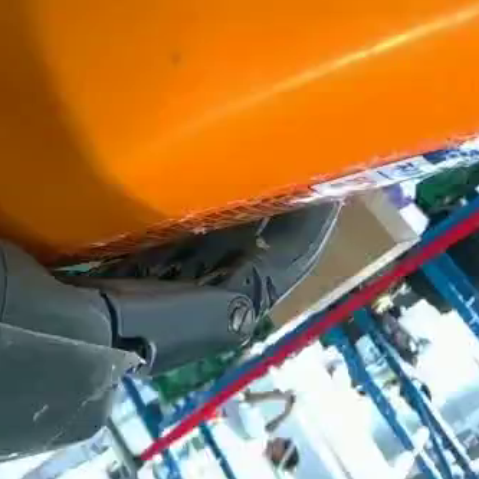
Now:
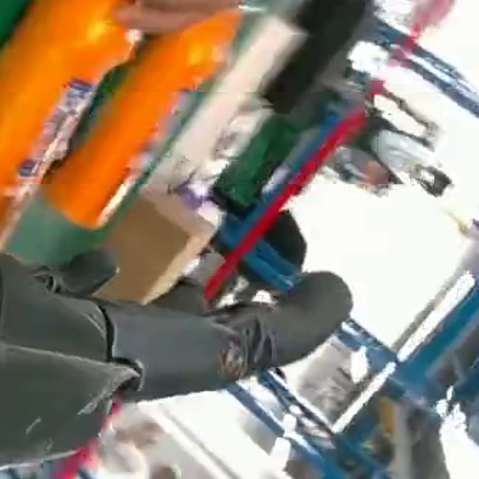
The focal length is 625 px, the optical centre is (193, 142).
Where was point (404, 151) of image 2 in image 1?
out of view
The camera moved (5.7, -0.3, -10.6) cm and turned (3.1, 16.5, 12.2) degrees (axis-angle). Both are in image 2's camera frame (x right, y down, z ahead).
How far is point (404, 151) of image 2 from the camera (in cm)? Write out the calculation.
Match in image 1: out of view, so can't triangulate
Estimated depth ≈ 418.3 cm
